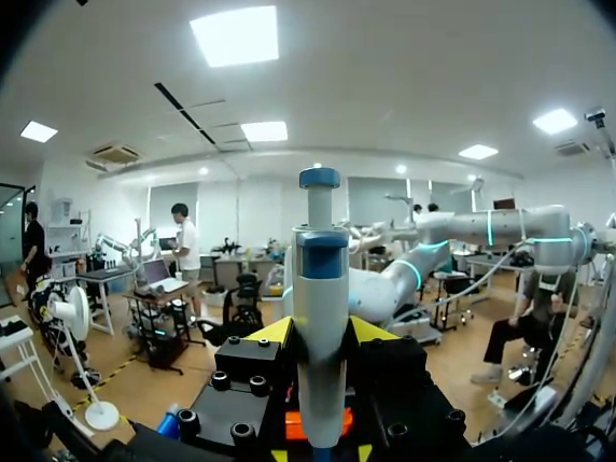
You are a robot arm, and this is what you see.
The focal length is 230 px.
1. What's the spatial distance between the point at x=452, y=177 and the point at x=289, y=156, in centimetres? Reply in plain English.
As the crow flies, the point at x=452, y=177 to the point at x=289, y=156 is 413 cm.
2. What's the spatial distance between the point at x=462, y=159 and the point at x=325, y=161, in centimetres? Reply in plain English.
As the crow flies, the point at x=462, y=159 to the point at x=325, y=161 is 292 cm.
3. What's the spatial distance between the point at x=307, y=42 and the point at x=227, y=205, in centimetres? Reply in plain English.
As the crow flies, the point at x=307, y=42 to the point at x=227, y=205 is 441 cm.
4. What depth does the camera see the point at x=325, y=161 at, in centimetres? Reply in plain English.
The point at x=325, y=161 lies at roughly 417 cm from the camera.
5. How far back from the lens is the point at x=289, y=156, in centimetres? Reply in plain English.
The depth of the point at x=289, y=156 is 390 cm.
6. In this image, which is closer: the point at x=407, y=135 or the point at x=307, y=42? Reply in plain English.
Of the point at x=407, y=135 and the point at x=307, y=42, the camera is closer to the point at x=307, y=42.
7. Is the point at x=462, y=159 further away from the camera than the point at x=227, y=205? True or false?
False
